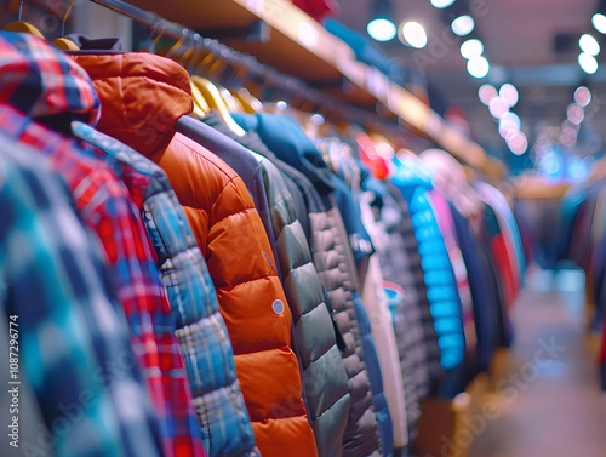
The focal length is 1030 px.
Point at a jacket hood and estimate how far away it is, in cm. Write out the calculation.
Location: (138, 96)
Edges: (73, 51), (173, 131)
Size in the image = √((173 - 73)² + (131 - 51)²) = 128 px
Actual size ≈ 24.2 cm
Depth = focal length · actual size / size in the image = 1030 · 24.2 / 128 = 194.7 cm
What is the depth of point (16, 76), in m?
1.59
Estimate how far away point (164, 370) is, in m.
1.75
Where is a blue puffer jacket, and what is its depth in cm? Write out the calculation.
Location: (433, 263)
Edges: (409, 161), (457, 365)
Size in the image = √((457 - 409)² + (365 - 161)²) = 210 px
Actual size ≈ 70.5 cm
Depth = focal length · actual size / size in the image = 1030 · 70.5 / 210 = 345.8 cm
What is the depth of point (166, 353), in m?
1.74
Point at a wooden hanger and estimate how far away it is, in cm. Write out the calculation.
Location: (217, 103)
Edges: (194, 75), (243, 136)
Size in the image = √((243 - 194)² + (136 - 75)²) = 78 px
Actual size ≈ 18.5 cm
Depth = focal length · actual size / size in the image = 1030 · 18.5 / 78 = 244.3 cm
